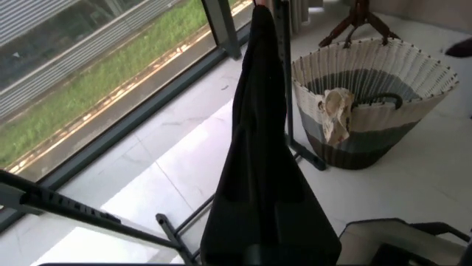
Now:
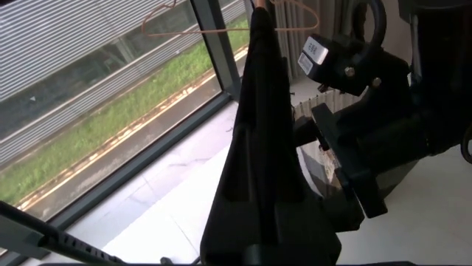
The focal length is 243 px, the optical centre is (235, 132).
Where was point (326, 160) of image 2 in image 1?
[324, 119]
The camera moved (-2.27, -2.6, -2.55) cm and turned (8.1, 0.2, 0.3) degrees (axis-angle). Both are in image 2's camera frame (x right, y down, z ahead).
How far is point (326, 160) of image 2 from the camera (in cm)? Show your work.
Same point in image 1: (324, 119)
Lens distortion: small
With the camera's turn undone = (324, 119) rotated by (-8.1, -0.2, -0.3) degrees = (323, 153)
Disparity in y = 153 − 160 = -7 px, too small to triangulate
Depth ≈ 64.8 cm
